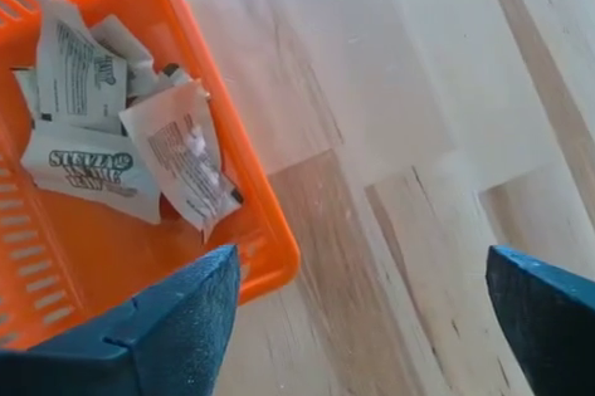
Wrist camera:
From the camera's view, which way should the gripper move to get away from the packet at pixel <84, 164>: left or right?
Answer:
right
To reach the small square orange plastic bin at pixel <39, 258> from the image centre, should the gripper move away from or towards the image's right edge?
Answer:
away from
